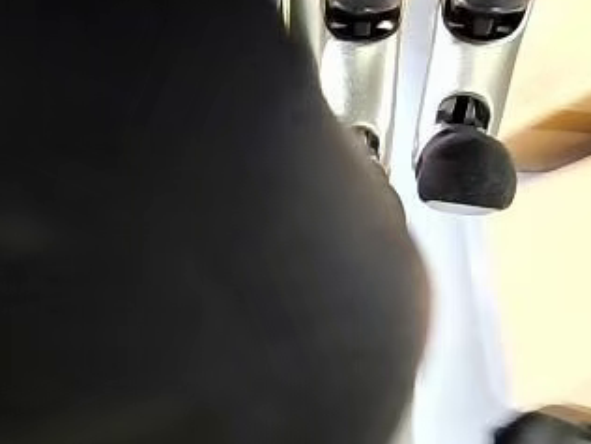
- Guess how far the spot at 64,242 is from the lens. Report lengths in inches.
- about 1.9 inches
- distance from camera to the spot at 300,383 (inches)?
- about 2.2 inches
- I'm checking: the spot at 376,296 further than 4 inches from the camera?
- no
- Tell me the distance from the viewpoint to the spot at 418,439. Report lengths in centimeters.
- about 49.6 centimeters
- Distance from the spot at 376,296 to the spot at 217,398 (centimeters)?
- about 2.1 centimeters
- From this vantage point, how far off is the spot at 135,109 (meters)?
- about 0.051 meters
